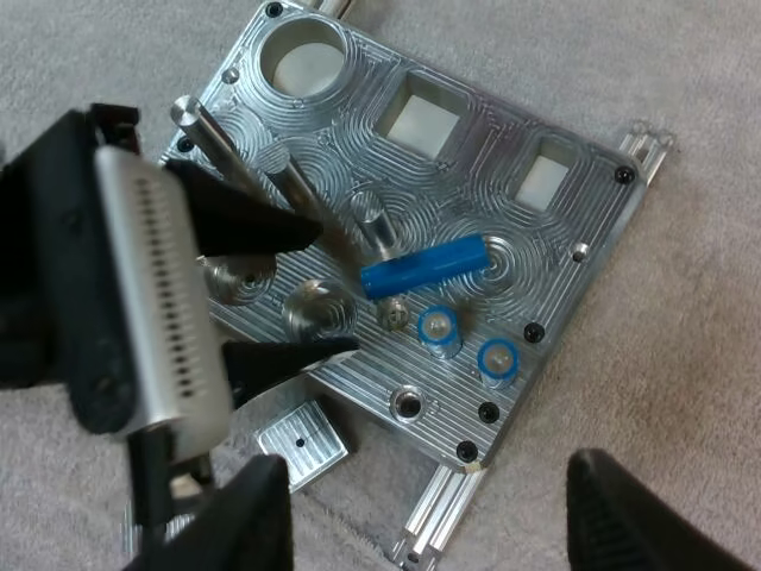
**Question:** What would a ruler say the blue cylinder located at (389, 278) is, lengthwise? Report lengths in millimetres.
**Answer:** 64 mm.

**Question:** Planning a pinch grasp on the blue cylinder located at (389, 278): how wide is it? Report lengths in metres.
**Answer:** That'd be about 0.016 m.

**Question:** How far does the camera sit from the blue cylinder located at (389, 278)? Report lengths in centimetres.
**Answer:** It's 36.3 cm away.

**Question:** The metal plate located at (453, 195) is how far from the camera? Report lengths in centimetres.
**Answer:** Roughly 38.6 cm from the viewpoint.

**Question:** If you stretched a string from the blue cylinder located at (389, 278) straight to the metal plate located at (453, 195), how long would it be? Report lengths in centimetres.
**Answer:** About 6.1 cm, straight-line.

